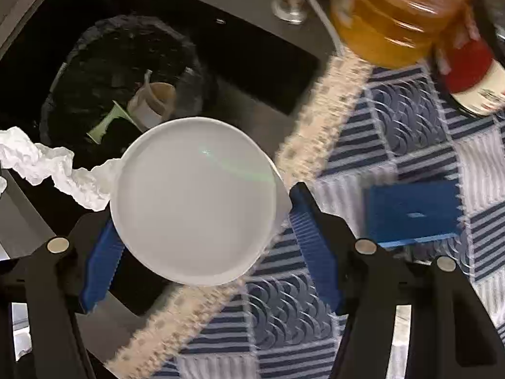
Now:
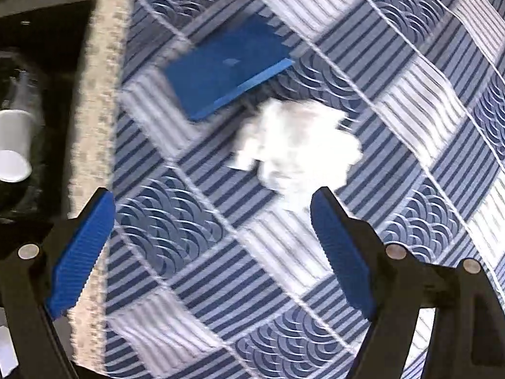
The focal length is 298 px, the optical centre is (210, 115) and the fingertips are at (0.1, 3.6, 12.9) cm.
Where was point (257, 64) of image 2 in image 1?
[432, 228]
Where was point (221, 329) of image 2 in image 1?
out of view
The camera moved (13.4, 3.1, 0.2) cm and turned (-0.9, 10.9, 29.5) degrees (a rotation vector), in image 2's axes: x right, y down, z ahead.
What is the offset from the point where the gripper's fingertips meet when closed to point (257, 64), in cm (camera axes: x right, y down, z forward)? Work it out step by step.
Same point in image 1: (432, 228)
Lens distortion: too large to triangulate
Depth by eye ~ 21.2 cm
Right of the camera = (x - centre x) * depth / focal length = (257 - 210) * 21.2 / 298 = 3.3 cm
Down from the camera = (y - centre y) * depth / focal length = (64 - 115) * 21.2 / 298 = -3.6 cm
Offset = (right, down, depth) - fingertips = (3.3, -3.6, 21.2) - (0.1, 3.6, 12.9) = (3.2, -7.2, 8.3) cm
Between the fingers? no
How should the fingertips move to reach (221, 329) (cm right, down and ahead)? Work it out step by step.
Same point in image 1: out of view, so can't triangulate
Depth by eye ~ 19.6 cm
Right of the camera ~ 0.9 cm
Down from the camera ~ 17.4 cm
Offset = (right, down, depth) - fingertips = (0.9, 17.4, 19.6) - (0.1, 3.6, 12.9) = (0.8, 13.8, 6.7) cm
Between the fingers? no
